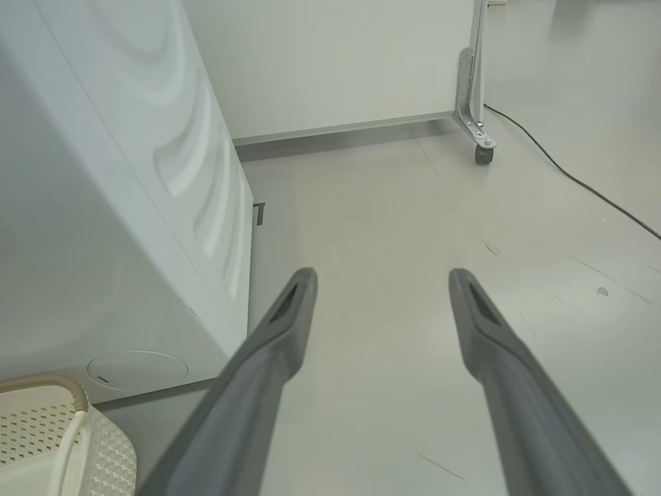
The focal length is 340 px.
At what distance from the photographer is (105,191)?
0.262 meters

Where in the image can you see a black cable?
[644,225]

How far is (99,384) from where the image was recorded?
415 millimetres

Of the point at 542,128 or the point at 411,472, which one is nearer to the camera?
the point at 411,472

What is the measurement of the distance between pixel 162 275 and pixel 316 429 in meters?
0.265

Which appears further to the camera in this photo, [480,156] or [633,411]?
[480,156]

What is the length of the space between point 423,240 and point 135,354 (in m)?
0.495

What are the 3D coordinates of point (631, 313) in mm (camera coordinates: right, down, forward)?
(472, 100, 467)

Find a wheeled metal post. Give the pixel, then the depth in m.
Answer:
(465, 99), 0.866 m

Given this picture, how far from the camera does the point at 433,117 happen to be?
2.944 ft

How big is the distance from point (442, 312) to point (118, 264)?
0.428m

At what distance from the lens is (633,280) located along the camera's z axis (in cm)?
51.0

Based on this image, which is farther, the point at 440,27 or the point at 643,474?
the point at 440,27

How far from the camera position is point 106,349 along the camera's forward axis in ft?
1.231

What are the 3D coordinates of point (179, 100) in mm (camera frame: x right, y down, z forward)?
(-191, -186, 462)

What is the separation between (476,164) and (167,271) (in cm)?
75.3

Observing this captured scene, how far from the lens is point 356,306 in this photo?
556 mm

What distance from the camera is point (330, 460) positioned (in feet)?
1.275

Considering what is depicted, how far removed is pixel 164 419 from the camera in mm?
459
